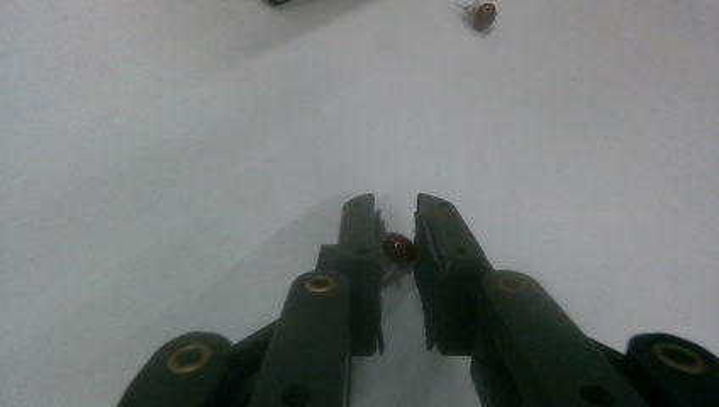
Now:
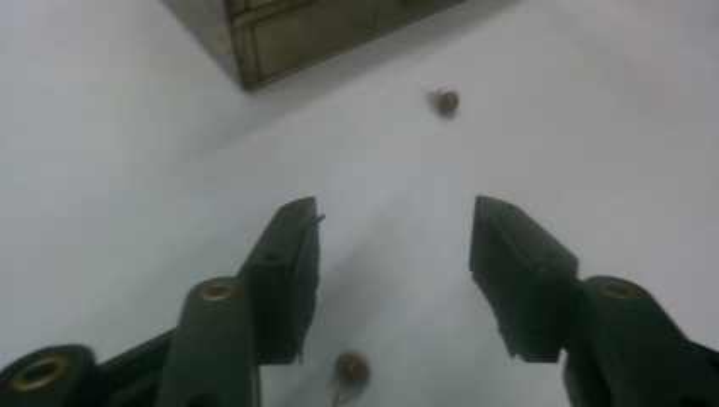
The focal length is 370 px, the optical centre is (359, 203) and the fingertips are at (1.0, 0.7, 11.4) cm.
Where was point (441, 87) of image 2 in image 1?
[476, 1]
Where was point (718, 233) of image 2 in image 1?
out of view
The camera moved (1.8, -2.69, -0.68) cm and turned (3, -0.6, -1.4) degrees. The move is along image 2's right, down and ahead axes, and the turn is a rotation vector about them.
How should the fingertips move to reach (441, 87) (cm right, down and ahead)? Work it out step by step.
In image 1: (476, 1)
Lens distortion: small
Without the rotation = (476, 1) rotated by (-3, 0.6, 1.4) degrees = (482, 28)
Parallax in y = 28 − 87 = -59 px
Pixels from centre = 28 − 203 = -175 px
Depth = (focal length × move down − pixels from centre × move ahead) ÷ parallax = (370 × (-2.69) − (-175) × (-0.68)) ÷ (-59) = (-995.3 − 119) ÷ (-59) = -1114.3 ÷ (-59) = 18.9 cm
Right of the camera = (x − centre x) × depth ÷ focal length = (441 − 359) × 18.9 ÷ 370 = 4.2 cm
Down from the camera = (y − centre y) × depth ÷ focal length = (87 − 203) × 18.9 ÷ 370 = -5.9 cm
From the fingertips = (right, down, depth) − fingertips = (4.2, -5.9, 18.9) − (1.0, 0.7, 11.4) = (3.2, -6.6, 7.5) cm
Would closing now pinch that exact spot? no
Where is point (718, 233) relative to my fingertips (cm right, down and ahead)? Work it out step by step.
In image 1: out of view, so can't triangulate
Estimated depth ≈ 16.6 cm
Right of the camera ≈ 16.3 cm
Down from the camera ≈ 1.3 cm
From the fingertips = (right, down, depth) − fingertips = (16.3, 1.3, 16.6) − (1.0, 0.7, 11.4) = (15.3, 0.6, 5.2) cm
Would closing now pinch that exact spot? no
